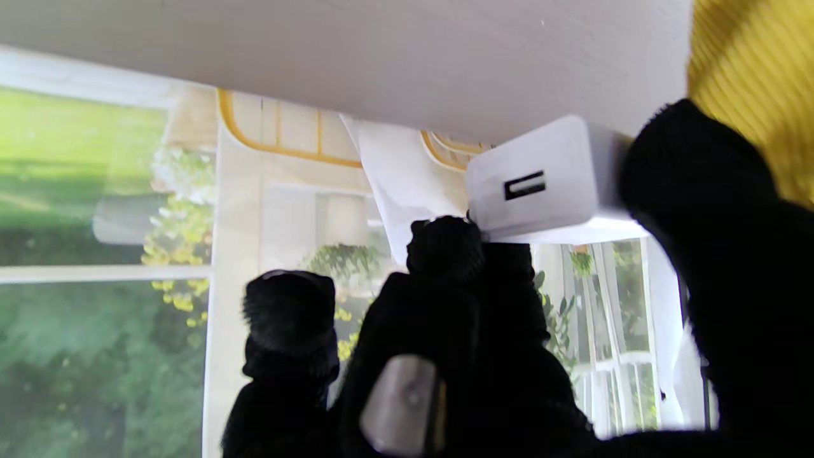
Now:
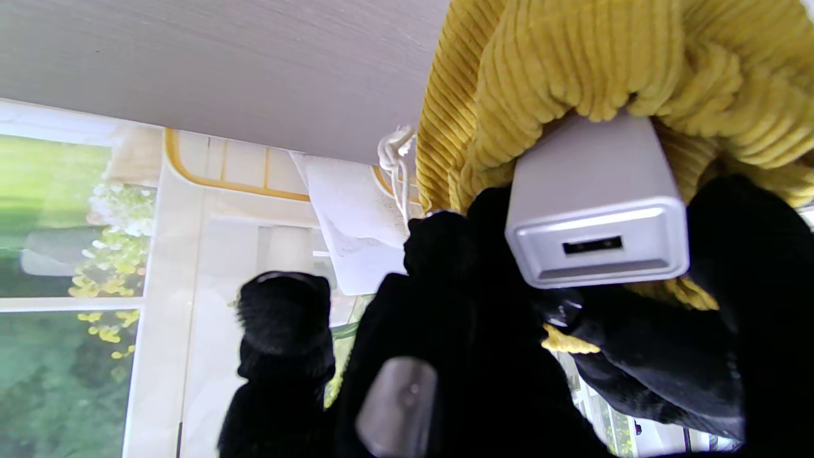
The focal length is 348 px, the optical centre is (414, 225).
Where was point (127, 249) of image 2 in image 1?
[192, 217]
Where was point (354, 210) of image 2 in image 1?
[405, 178]
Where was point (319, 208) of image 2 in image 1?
[372, 175]
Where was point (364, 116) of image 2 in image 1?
[433, 77]
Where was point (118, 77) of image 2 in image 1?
[183, 32]
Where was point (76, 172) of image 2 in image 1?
[136, 136]
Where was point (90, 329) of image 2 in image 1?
[165, 297]
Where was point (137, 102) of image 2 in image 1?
[198, 59]
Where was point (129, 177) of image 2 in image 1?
[188, 142]
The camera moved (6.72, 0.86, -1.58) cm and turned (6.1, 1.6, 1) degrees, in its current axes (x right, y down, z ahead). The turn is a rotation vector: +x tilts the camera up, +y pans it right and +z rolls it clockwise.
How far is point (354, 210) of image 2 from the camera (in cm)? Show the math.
Match in image 1: (405, 178)
Lens distortion: small
Without the rotation = (405, 178) rotated by (-6.1, -1.6, -1) degrees = (395, 216)
Disparity in x = 395 - 354 = 41 px
Pixels from centre = 395 - 414 = -19 px
Depth = (focal length * move right - pixels from centre * move ahead) / disparity = (348 * 6.72 - (-19) * (-1.58)) / 41 = (2338.56 - 30.02) / 41 = 2308.54 / 41 = 56.3 cm
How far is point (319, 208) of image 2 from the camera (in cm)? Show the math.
Match in image 1: (372, 175)
Lens distortion: small
Without the rotation = (372, 175) rotated by (-6.1, -1.6, -1) degrees = (362, 213)
Disparity in x = 362 - 319 = 43 px
Pixels from centre = 362 - 414 = -52 px
Depth = (focal length * move right - pixels from centre * move ahead) / disparity = (348 * 6.72 - (-52) * (-1.58)) / 43 = (2338.56 - 82.16) / 43 = 2256.4 / 43 = 52.5 cm
